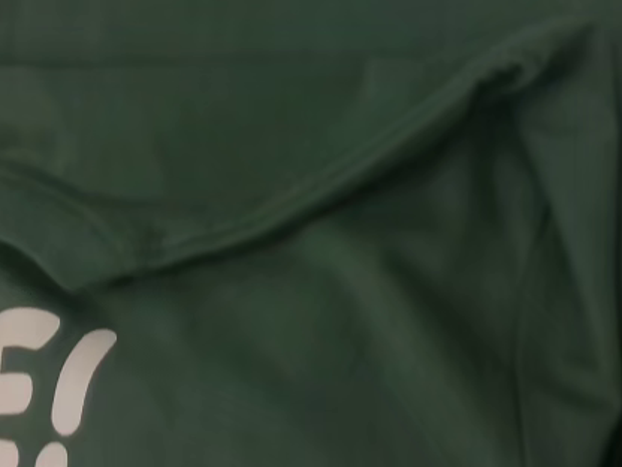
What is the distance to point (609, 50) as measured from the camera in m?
0.253

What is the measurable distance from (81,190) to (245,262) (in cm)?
7.1

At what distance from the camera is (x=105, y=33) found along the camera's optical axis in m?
0.333

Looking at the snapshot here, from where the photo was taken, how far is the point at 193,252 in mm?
283

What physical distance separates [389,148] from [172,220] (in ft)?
0.244

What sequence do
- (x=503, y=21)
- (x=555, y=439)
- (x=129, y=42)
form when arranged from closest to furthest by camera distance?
(x=555, y=439) < (x=503, y=21) < (x=129, y=42)

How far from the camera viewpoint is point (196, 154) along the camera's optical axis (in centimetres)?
29.7

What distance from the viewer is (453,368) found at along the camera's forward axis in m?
0.238

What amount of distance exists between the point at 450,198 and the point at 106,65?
0.140 metres

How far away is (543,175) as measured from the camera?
0.251 metres

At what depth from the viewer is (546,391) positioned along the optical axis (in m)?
0.232

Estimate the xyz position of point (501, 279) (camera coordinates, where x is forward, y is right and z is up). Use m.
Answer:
(0.248, 0.052, -0.012)

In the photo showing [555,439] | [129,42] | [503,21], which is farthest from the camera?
[129,42]

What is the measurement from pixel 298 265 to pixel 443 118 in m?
0.060

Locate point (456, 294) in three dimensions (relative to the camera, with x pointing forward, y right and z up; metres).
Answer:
(0.250, 0.040, -0.017)

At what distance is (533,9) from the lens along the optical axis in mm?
268

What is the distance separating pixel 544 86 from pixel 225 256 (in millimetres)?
106

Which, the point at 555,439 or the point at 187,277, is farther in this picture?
the point at 187,277

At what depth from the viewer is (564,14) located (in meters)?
0.263

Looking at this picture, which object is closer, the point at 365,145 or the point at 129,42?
the point at 365,145

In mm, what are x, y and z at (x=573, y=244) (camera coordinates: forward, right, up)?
(240, 69, -3)

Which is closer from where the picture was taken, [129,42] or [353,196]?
[353,196]

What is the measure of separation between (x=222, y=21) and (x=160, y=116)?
0.129 feet
